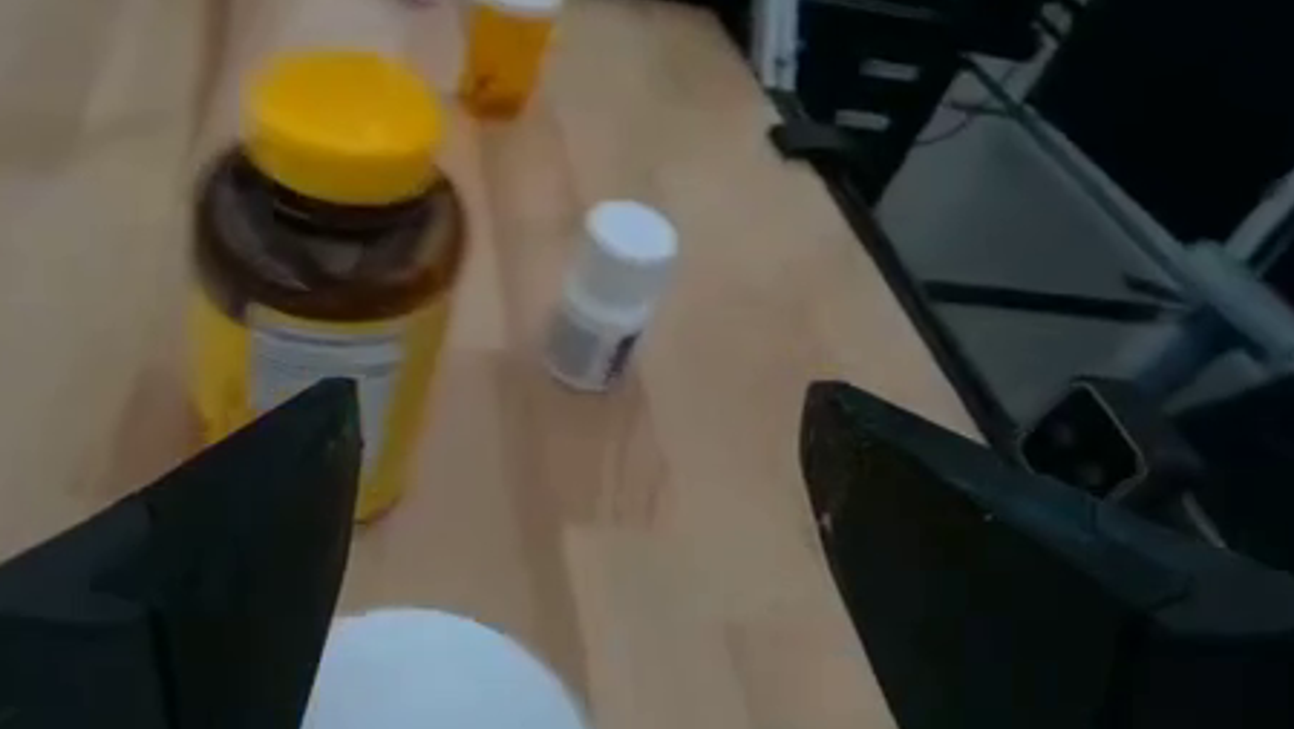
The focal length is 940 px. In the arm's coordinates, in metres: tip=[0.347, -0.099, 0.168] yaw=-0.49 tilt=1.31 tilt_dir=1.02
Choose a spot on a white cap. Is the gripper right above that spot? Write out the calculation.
White cap: pixel (445, 695)
Where the gripper would land: (508, 651)
Error right in the picture: about -0.008 m
Error up in the picture: about -0.008 m
Picture right, in the arm's axes = (cos(yaw), sin(yaw)) = (cos(-0.49), sin(-0.49)) = (0.882, -0.471)
Picture up, in the arm's axes = (-sin(yaw), cos(yaw)) = (0.471, 0.882)
Move = error right * picture right + error up * picture up = -0.008 * (0.882, -0.471) + (-0.008) * (0.471, 0.882) = (-0.011, -0.003) m
Goal = tip + move = (0.347, -0.099) + (-0.011, -0.003) = (0.336, -0.102) m
Length of the move = sqrt((-0.011)^2 + (-0.003)^2) = 0.011 m
Lined up (within 0.02 m)? 0.011 < 0.02, so yes
